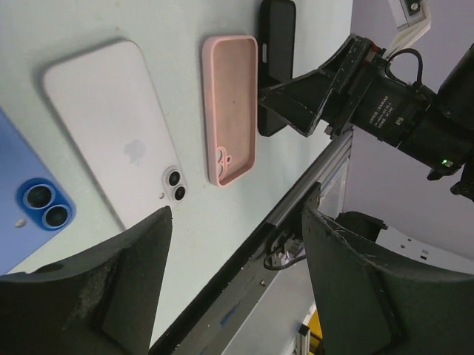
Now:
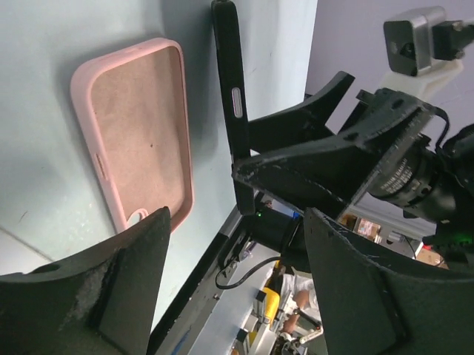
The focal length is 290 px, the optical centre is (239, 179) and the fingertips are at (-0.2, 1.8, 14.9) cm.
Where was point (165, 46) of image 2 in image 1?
[249, 37]
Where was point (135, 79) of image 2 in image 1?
[232, 54]
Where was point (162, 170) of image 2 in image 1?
[238, 123]
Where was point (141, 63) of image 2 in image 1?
[236, 45]
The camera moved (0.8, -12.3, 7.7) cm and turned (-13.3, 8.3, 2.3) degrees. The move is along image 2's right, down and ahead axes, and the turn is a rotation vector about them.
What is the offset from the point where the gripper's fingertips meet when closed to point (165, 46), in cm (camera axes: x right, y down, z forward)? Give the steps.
Match in image 1: (249, 37)
Lens distortion: small
With the camera's turn undone = (249, 37) rotated by (13.3, -8.3, -2.3) degrees = (197, -60)
Disparity in y = -60 - 46 = -106 px
Pixels from centre = -60 - 179 = -239 px
Depth = (focal length * move down - pixels from centre * move ahead) / disparity = (290 * (-12.3) - (-239) * 7.7) / (-106) = (-3567 - (-1840.3)) / (-106) = -1726.7 / (-106) = 16.3 cm
Right of the camera = (x - centre x) * depth / focal length = (165 - 239) * 16.3 / 290 = -4.2 cm
Down from the camera = (y - centre y) * depth / focal length = (46 - 179) * 16.3 / 290 = -7.5 cm
From the fingertips = (right, down, depth) - fingertips = (-4.2, -7.5, 16.3) - (-0.2, 1.8, 14.9) = (-4.0, -9.3, 1.4) cm
Would closing now pinch that exact spot? no
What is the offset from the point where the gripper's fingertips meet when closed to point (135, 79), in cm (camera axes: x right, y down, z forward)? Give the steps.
Match in image 1: (232, 54)
Lens distortion: small
With the camera's turn undone = (232, 54) rotated by (13.3, -8.3, -2.3) degrees = (178, -38)
Disparity in y = -38 - 79 = -117 px
Pixels from centre = -38 - 179 = -217 px
Depth = (focal length * move down - pixels from centre * move ahead) / disparity = (290 * (-12.3) - (-217) * 7.7) / (-117) = (-3567 - (-1670.9)) / (-117) = -1896.1 / (-117) = 16.2 cm
Right of the camera = (x - centre x) * depth / focal length = (135 - 239) * 16.2 / 290 = -5.8 cm
Down from the camera = (y - centre y) * depth / focal length = (79 - 179) * 16.2 / 290 = -5.6 cm
From the fingertips = (right, down, depth) - fingertips = (-5.8, -5.6, 16.2) - (-0.2, 1.8, 14.9) = (-5.6, -7.4, 1.3) cm
Would closing now pinch that exact spot? no
